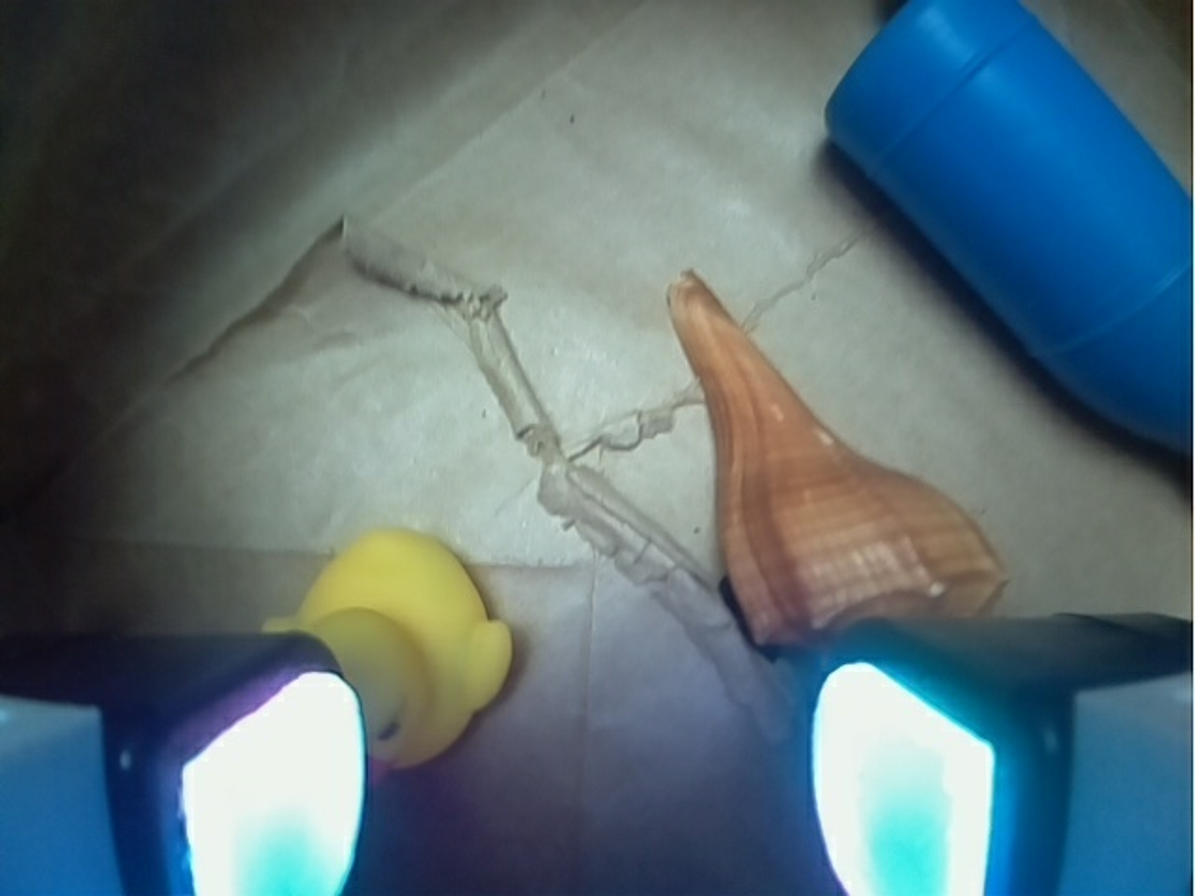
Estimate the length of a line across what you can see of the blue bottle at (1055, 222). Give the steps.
Actual size ~ 3.3 cm
Edge pixels: (978, 294), (1146, 140)
Size in the image = sqrt((1146 - 978)**2 + (294 - 140)**2) = 228 px
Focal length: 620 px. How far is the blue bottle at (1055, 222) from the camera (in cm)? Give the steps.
Distance = focal length * actual size / size in the image = 620 * 3.3 / 228 = 9.0 cm
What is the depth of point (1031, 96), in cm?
8.0
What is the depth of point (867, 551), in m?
0.075
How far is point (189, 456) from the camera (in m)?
0.105
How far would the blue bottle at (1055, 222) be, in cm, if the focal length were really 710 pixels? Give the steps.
Distance = focal length * actual size / size in the image = 710 * 3.3 / 228 = 10.3 cm
